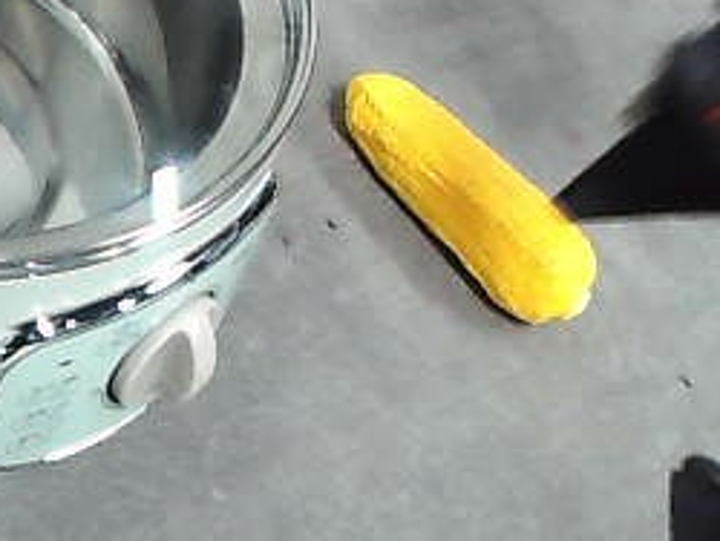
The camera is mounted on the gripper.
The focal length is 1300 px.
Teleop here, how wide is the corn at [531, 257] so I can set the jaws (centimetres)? around 4.1 centimetres
